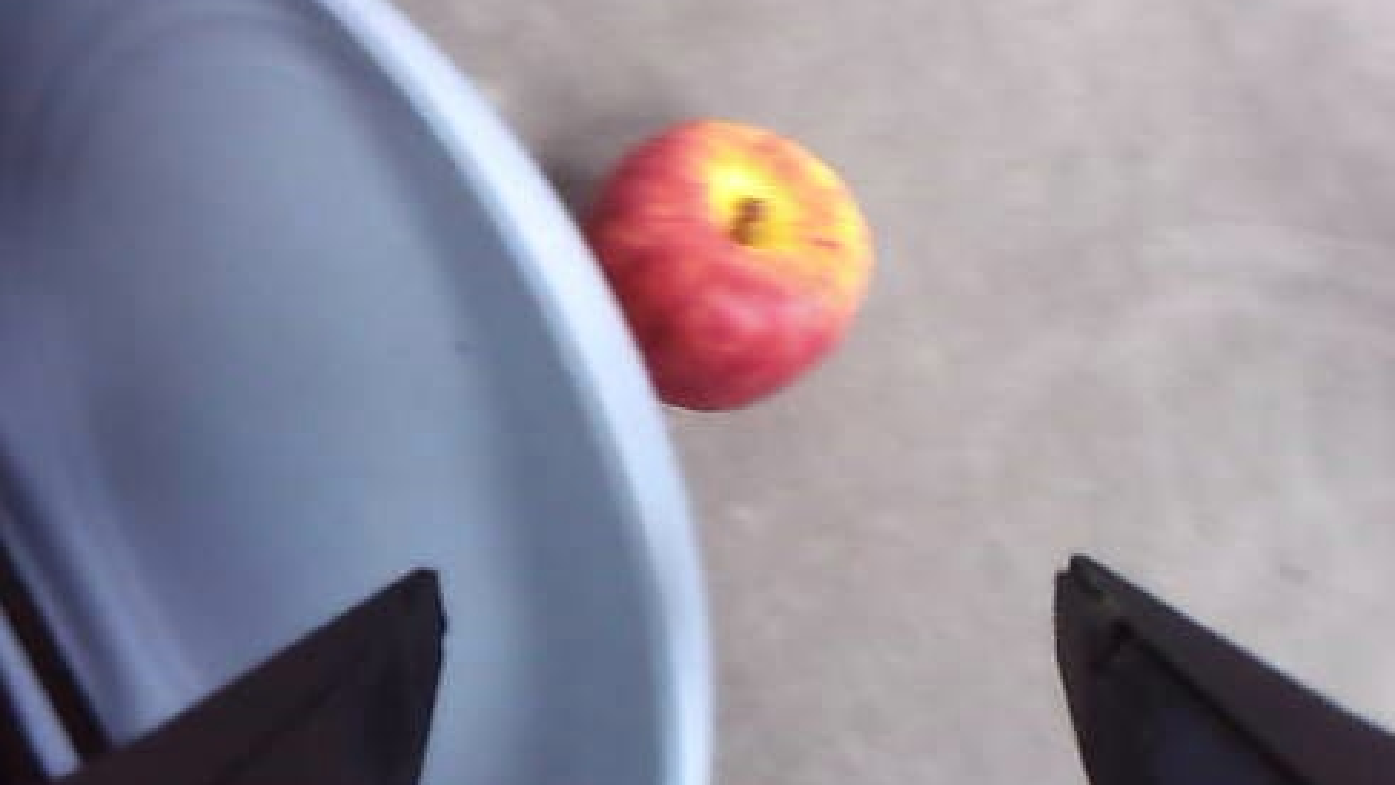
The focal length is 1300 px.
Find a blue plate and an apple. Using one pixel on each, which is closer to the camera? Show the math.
Blue plate: pixel (247, 399), depth ≈ 22.6 cm
Apple: pixel (731, 262), depth ≈ 32.8 cm
Compare the depths: 22.6 < 32.8
Closer to the camera: blue plate
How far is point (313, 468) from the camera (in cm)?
22.2
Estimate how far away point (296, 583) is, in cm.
23.2
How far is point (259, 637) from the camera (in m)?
0.240
